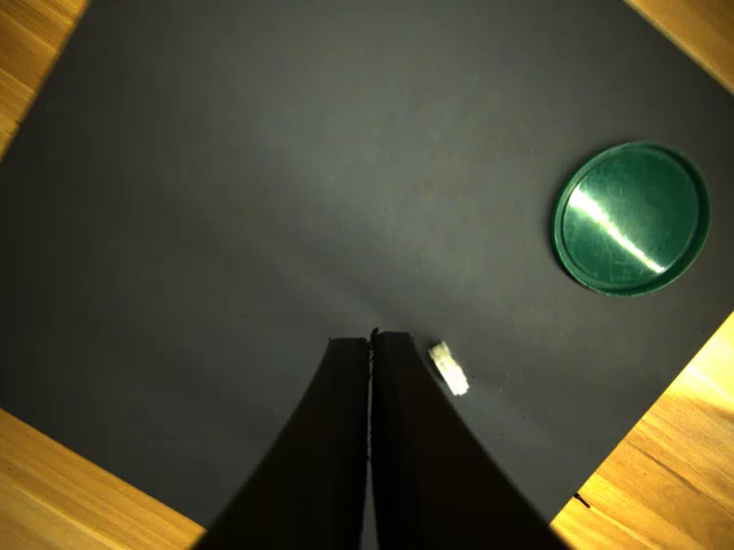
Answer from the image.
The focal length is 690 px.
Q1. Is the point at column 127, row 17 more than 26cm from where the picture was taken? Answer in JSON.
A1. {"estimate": true}

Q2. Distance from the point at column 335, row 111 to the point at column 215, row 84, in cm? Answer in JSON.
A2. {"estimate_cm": 5.7}

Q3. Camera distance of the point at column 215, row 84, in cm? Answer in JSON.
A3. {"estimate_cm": 32.8}

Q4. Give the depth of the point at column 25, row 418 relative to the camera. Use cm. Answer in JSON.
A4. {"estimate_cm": 34.7}

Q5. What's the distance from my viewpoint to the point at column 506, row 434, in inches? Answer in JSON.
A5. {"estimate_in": 14.0}

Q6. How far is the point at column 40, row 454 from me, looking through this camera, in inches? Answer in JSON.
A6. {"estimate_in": 13.8}

